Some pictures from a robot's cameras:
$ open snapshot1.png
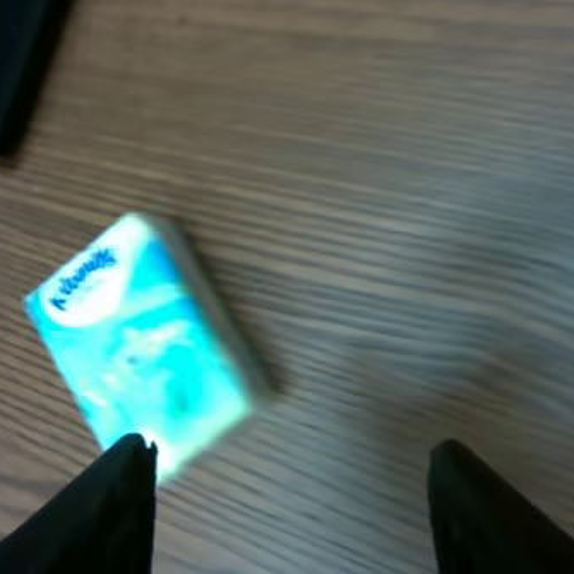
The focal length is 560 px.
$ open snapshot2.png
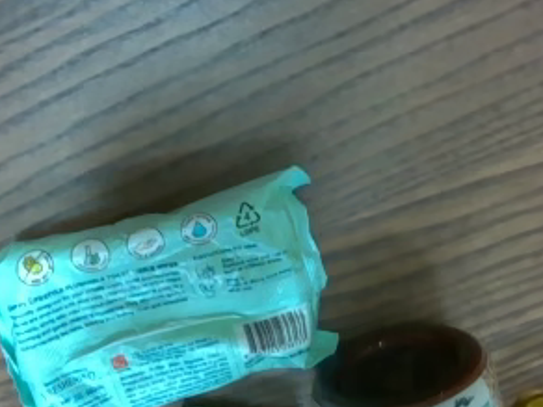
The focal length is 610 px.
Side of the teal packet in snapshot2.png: left.
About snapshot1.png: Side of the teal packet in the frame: left.
